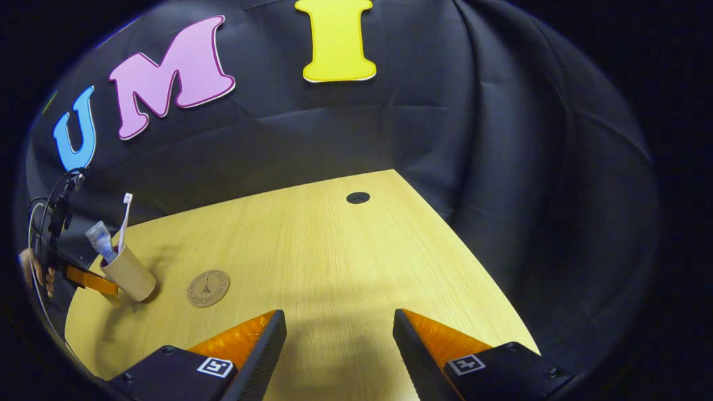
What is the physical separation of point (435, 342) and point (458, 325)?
148mm

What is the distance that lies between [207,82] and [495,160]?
2.295 feet

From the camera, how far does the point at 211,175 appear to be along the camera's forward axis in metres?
0.497

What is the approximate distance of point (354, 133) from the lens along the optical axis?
1.725 feet

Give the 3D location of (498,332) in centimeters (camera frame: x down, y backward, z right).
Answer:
(16.4, -16.7, 17.2)

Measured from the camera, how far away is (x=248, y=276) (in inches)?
11.92

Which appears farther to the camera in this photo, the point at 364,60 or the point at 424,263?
the point at 364,60

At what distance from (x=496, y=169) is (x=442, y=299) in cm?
39.9

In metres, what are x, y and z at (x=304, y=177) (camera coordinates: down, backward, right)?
(-0.072, -0.584, -0.140)

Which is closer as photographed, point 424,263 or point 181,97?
point 424,263

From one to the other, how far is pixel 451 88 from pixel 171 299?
2.622 ft

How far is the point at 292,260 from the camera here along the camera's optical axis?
0.333 metres

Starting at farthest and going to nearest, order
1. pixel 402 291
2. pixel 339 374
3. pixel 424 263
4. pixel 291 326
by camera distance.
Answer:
pixel 424 263 > pixel 402 291 > pixel 291 326 > pixel 339 374

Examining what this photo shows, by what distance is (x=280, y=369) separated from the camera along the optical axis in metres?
0.160

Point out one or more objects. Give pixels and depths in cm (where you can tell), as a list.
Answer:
- coaster [208,287]: 27.5 cm
- toothbrush [124,221]
- cup [129,275]

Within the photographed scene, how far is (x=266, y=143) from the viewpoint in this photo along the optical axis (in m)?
0.487

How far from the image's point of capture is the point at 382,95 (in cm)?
46.7

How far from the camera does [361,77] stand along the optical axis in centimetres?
42.7
